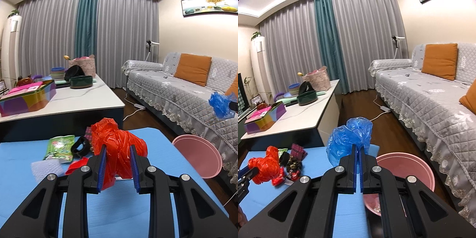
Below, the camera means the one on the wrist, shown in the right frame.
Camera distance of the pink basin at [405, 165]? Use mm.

391 mm

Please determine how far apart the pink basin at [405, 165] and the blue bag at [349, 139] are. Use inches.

14.4 in

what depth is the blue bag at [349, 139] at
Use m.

0.132 m

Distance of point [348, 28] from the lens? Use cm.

162.7 cm

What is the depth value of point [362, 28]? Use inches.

64.4 in

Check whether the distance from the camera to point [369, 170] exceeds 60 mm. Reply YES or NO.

YES

